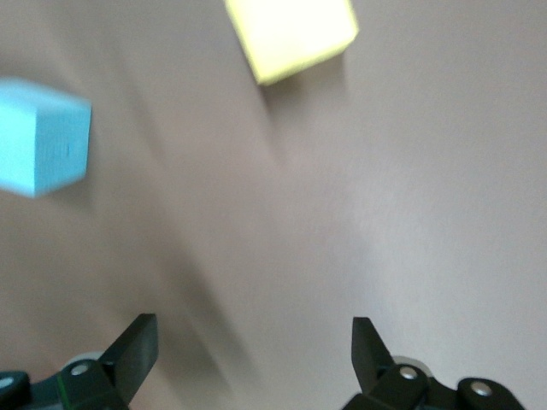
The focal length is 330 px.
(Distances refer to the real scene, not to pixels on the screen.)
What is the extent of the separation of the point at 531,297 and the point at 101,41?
0.418m

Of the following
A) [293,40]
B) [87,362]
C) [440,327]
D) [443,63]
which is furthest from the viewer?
[440,327]

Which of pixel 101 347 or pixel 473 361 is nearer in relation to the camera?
pixel 473 361

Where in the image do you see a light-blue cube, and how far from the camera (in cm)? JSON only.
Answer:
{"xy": [42, 135], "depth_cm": 22.0}

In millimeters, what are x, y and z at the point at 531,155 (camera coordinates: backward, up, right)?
(-253, 41, 197)

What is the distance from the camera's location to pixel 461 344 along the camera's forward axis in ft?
1.046

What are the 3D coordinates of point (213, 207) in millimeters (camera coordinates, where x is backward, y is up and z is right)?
(-286, 1, -54)

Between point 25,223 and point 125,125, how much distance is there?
0.142 m

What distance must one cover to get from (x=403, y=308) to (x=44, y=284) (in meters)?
0.351

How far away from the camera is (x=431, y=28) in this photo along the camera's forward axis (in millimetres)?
229

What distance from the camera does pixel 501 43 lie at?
0.751ft

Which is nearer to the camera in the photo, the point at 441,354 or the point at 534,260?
the point at 534,260

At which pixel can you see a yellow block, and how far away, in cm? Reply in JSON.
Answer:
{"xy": [291, 35], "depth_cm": 18.3}

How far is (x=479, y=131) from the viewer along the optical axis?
0.250m

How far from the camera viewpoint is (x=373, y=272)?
0.976 ft

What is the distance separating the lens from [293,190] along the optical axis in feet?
0.906

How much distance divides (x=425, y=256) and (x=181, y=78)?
0.820 ft

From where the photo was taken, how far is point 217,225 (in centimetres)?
29.2

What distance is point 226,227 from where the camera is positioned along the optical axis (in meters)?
0.292
